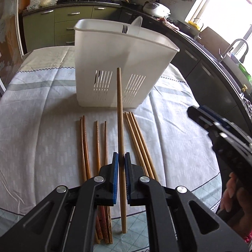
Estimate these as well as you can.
From where this photo was taken, how far away is the spot at pixel [84, 173] (cm)? Answer in JSON.
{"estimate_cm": 17.2}
How far from the camera would you say the white slotted utensil holder at [119, 63] is (cm)? Answer in JSON.
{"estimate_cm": 14.8}
Where along the depth axis is the black fork at [124, 29], counting from the camera (cm)? Answer in JSON.
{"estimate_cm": 14.0}
Which one is deeper in the image, the spot at pixel [126, 52] or the spot at pixel [121, 33]? Answer in JSON.
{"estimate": "spot at pixel [126, 52]"}
Please tell me the depth of the spot at pixel [89, 117] as seen from the camera. (Unit: cm) Answer in JSON.
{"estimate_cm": 22.3}
Would you say the spot at pixel [104, 198] sits under 10 cm away from the camera? Answer in JSON.
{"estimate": true}
Which of the spot at pixel [142, 69] and the spot at pixel [99, 183] is at the greater distance from the camera? Answer in JSON.
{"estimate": "spot at pixel [142, 69]"}
